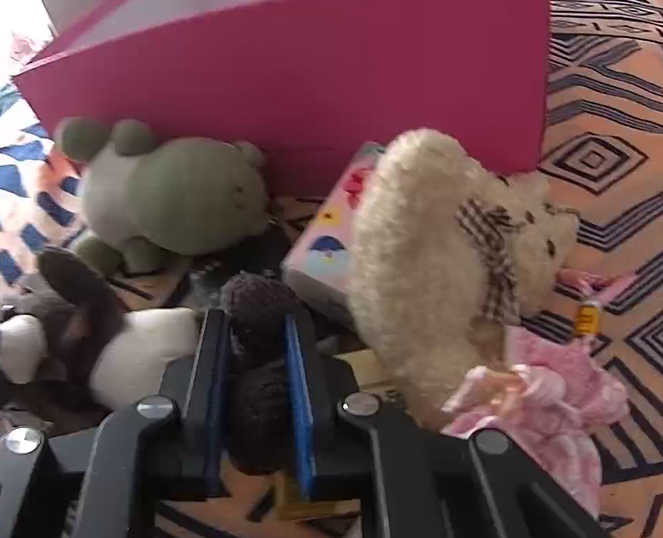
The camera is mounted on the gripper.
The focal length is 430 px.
From where this photo was taken, how far away is the point at (205, 466)? Reply in plain English.
Depth: 7.1 cm.
What depth does the camera see the point at (295, 320) at? Reply in plain English.
It's about 11.4 cm away.
whats closer to the camera the point at (305, 28) or the point at (372, 476)
Reply in plain English.
The point at (372, 476).
How far from the camera would you say the point at (139, 138) is? Reply in plain English.
That's 18.6 cm.
Say the depth of the point at (169, 339). Reply in plain English.
It's about 13.4 cm away.
Compute the depth of the point at (41, 20) in camera coordinates. Reply in plain English.
The camera is 175.0 cm from the point at (41, 20).
Q: distance between the point at (295, 320) and the point at (41, 20)? Reply in plain English.
That's roughly 271.1 cm.
